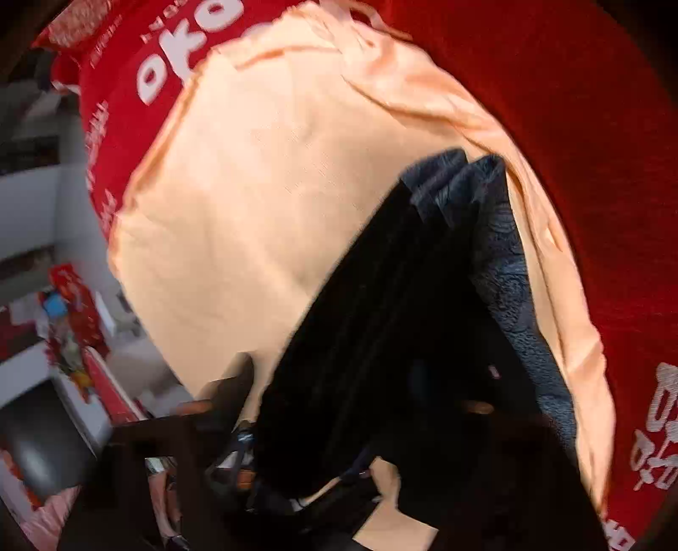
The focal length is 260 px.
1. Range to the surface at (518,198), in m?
About 0.141 m
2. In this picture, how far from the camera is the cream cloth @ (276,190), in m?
About 0.207 m
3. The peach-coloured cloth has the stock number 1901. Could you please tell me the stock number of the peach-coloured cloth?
1901
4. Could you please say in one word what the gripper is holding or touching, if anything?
Fabric
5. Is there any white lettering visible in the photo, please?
Yes, there is
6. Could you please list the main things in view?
Peach cloth, black and dark blue-grey fabric, red fabric with white lettering, gripper
